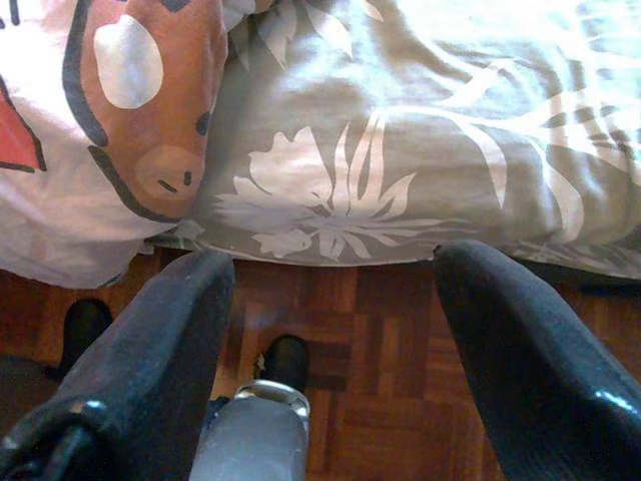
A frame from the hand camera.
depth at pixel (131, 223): 0.272 meters
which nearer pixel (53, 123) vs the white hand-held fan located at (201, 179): not in frame
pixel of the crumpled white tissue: crumpled white tissue not visible
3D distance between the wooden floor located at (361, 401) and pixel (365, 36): 0.573 meters
